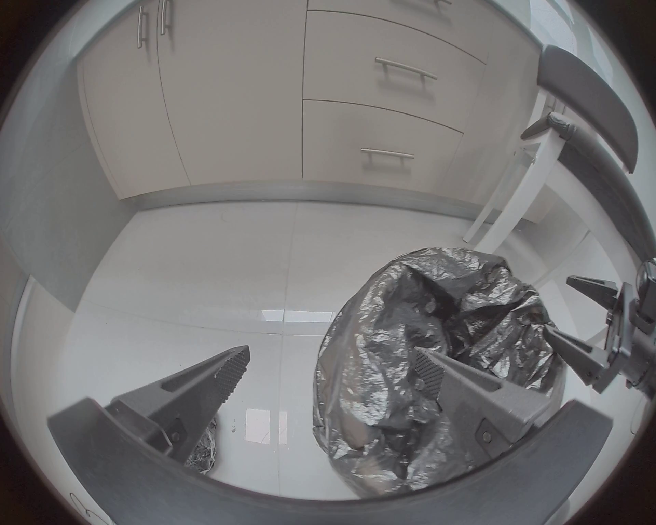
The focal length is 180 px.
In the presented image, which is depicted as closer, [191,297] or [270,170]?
[191,297]

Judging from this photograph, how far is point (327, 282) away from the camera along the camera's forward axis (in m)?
0.42

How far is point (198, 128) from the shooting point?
33.3 centimetres

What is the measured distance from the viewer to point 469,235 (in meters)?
0.54

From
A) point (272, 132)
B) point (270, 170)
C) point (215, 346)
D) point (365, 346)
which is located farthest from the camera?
point (270, 170)

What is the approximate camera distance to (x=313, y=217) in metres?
0.56

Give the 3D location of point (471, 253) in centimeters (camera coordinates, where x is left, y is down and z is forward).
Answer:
(-13.8, -0.8, 14.1)

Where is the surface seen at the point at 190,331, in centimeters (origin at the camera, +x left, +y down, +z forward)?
(29.7, 15.0, 30.6)

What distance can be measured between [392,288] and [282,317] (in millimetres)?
286

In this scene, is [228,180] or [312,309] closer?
[312,309]

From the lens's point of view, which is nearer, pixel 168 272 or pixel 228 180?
pixel 168 272

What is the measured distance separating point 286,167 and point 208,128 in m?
0.25

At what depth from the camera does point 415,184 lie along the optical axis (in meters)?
0.51

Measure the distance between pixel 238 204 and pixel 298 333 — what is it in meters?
0.51

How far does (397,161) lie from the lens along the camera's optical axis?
1.484ft

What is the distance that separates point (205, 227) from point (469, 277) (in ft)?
2.16

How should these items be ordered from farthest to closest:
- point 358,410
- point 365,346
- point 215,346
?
point 215,346 → point 365,346 → point 358,410

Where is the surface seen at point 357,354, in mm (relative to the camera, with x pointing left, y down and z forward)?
(-17, 54, 95)

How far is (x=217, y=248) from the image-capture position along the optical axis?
0.45m

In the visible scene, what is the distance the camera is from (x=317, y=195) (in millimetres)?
610

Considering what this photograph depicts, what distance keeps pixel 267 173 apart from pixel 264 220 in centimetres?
14.7

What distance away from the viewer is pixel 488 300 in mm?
129

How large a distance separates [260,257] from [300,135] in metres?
0.34
